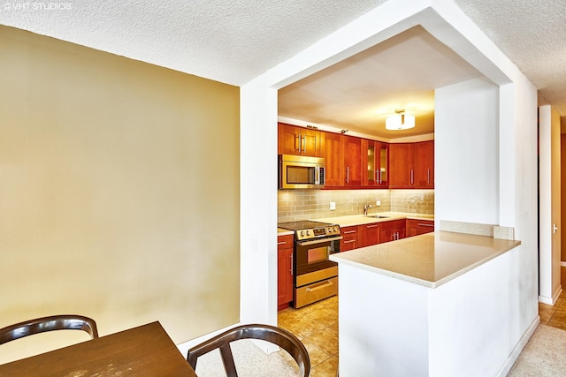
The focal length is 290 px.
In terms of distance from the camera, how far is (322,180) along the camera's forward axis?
4.07 m

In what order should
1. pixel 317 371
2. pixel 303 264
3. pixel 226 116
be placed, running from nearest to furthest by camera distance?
pixel 317 371 → pixel 226 116 → pixel 303 264

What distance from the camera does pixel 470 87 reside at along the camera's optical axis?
272 centimetres

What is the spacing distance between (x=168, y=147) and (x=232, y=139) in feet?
1.96

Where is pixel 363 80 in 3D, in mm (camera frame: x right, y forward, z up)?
(753, 2715, 1004)

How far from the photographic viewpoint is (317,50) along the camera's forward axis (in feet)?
6.43

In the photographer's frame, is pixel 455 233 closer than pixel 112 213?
No

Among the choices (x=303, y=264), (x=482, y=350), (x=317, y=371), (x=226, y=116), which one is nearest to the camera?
(x=482, y=350)

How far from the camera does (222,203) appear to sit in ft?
8.79

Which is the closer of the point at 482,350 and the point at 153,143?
the point at 482,350

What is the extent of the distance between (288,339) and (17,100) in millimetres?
2111

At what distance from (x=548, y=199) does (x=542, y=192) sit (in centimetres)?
10

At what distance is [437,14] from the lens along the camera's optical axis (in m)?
1.42

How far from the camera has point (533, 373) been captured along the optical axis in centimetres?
214

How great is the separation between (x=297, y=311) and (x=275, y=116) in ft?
7.26

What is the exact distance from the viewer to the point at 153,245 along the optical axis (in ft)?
7.54

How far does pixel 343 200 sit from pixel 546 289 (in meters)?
2.76

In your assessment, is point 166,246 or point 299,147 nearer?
point 166,246

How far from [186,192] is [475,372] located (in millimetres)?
2357

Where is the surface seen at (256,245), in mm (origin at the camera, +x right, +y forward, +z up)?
(-242, 2611, -507)

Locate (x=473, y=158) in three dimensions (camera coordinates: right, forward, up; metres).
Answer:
(1.78, 2.72, 0.28)

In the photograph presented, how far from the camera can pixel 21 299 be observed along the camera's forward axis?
1812 mm

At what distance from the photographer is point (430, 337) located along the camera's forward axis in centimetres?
143
